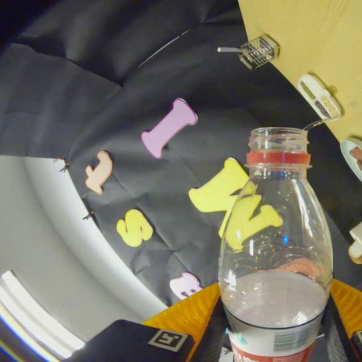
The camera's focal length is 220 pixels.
Q1. Depth of the white timer-like gadget at pixel 320,97 from the viewer in cm? No need to be exact.
A1. 43

Q2. Give me the range from the camera to the spot at pixel 310,219. Measure in cm. No need to be exact.
A2. 8

Q3. For the spot at pixel 152,71 and the spot at pixel 327,75, how much farther from the camera is the first in cm? No need to be exact.
A3. 62

Q4. whether the spot at pixel 111,222 is farther from the viewer than the spot at pixel 157,205
True or false?
A4. true

Q5. Estimate the real-world distance between the white timer-like gadget at pixel 320,97 and the spot at pixel 310,219. Measure in cm. No need to be exact.
A5. 53

Q6. Please report the distance between the lens and the spot at pixel 217,142. Measure in cm. No need to be exact.
A6. 85

Q7. How far from the camera would you say the spot at pixel 166,68 is in cm? No need to be exact.
A7. 93

